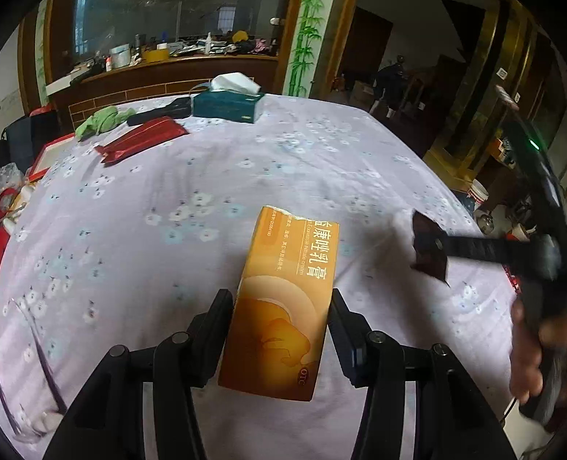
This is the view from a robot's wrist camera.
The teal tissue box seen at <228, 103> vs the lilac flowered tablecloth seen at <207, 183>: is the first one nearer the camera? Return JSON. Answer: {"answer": false}
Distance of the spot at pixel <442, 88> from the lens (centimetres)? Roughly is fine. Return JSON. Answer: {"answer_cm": 214}
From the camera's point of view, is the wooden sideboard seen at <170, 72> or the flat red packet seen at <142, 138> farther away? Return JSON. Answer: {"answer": "wooden sideboard"}
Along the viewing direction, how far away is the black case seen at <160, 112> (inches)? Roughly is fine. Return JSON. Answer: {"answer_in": 15}
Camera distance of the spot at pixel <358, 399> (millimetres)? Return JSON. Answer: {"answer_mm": 144}
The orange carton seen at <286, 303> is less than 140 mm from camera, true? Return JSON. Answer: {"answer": true}
